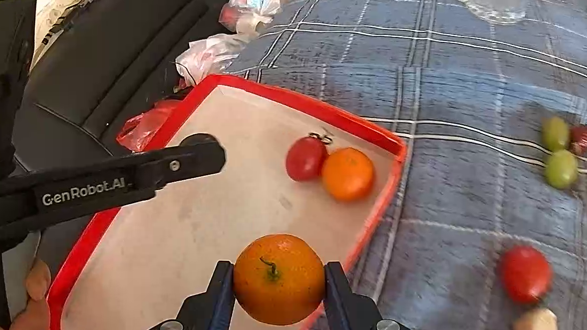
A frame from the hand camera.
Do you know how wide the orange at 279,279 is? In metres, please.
Around 0.033m
